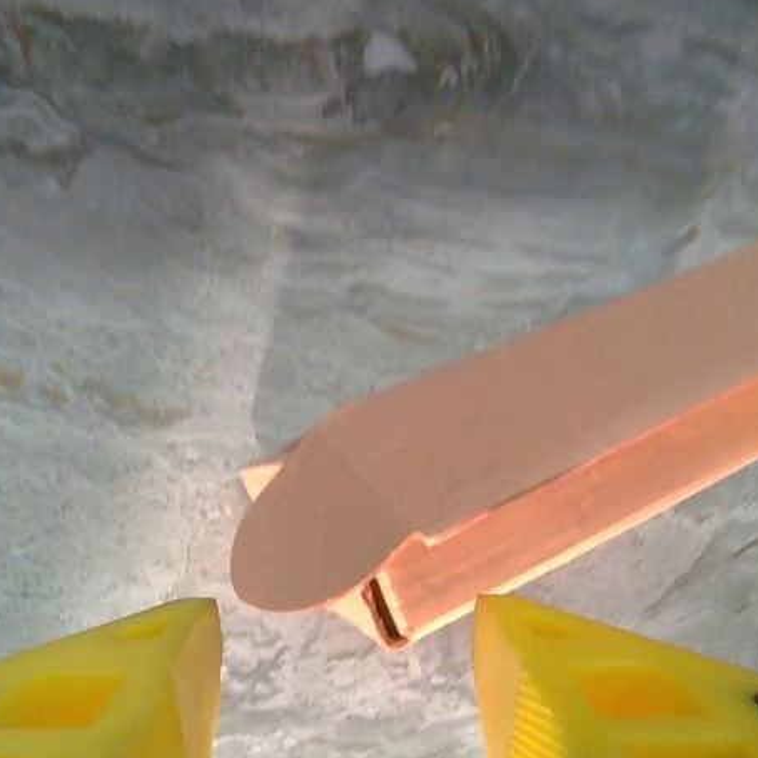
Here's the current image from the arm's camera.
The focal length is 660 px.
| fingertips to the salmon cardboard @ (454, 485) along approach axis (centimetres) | 2 |
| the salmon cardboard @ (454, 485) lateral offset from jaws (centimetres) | right 2 |
